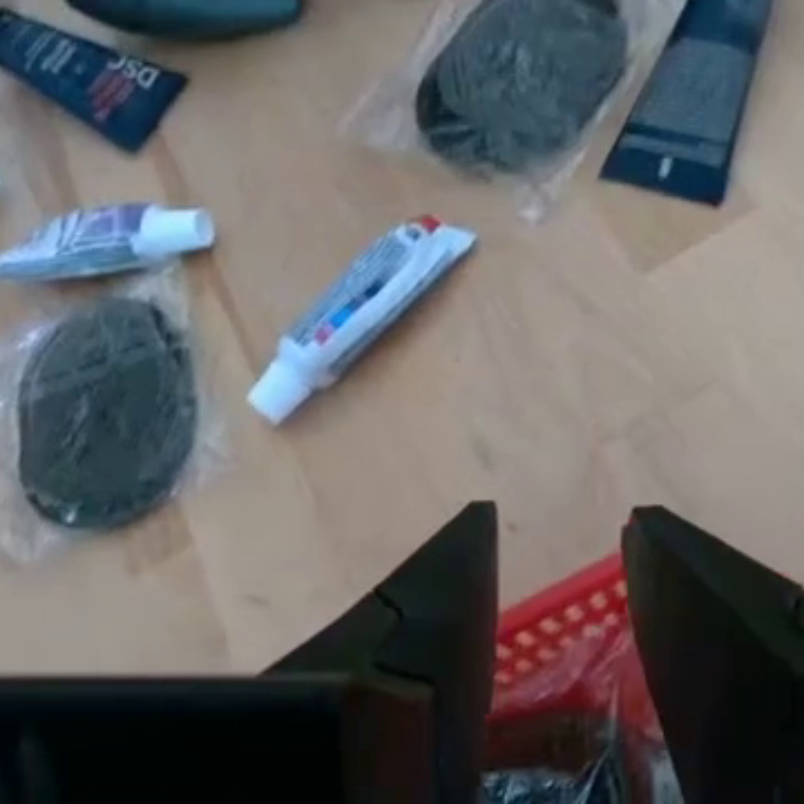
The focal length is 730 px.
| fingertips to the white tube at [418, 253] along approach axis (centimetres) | 17.2 |
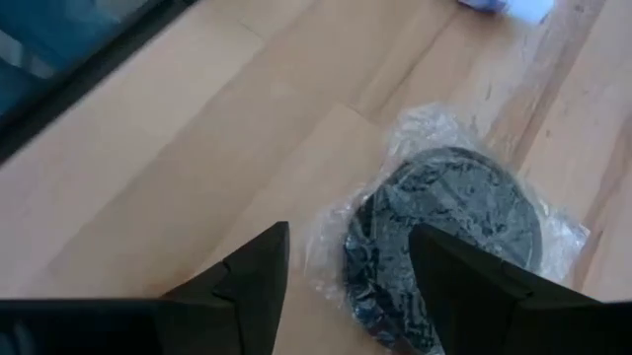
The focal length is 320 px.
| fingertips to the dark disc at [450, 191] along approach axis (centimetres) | 3.5 |
